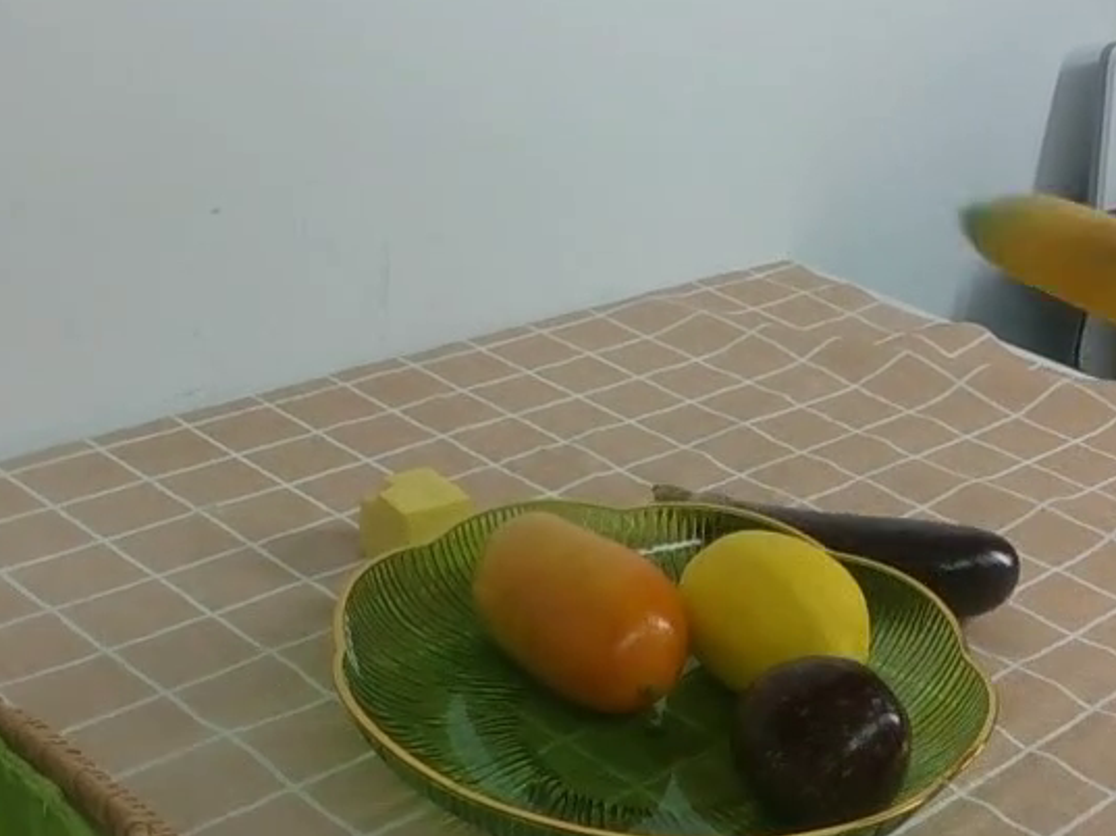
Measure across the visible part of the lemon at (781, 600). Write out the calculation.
Physical span ≈ 6.4 cm
Edges: (691, 623), (855, 583)
Apparent span = √((855 - 691)² + (623 - 583)²) = 169 px
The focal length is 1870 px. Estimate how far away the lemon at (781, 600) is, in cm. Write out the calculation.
Distance from the camera = focal length · physical span / apparent span = 1870 · 6.4 / 169 = 70.8 cm
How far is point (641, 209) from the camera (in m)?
1.134
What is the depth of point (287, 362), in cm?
98.7
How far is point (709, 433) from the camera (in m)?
1.020
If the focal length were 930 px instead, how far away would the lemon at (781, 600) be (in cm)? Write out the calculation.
Distance from the camera = focal length · physical span / apparent span = 930 · 6.4 / 169 = 35.2 cm
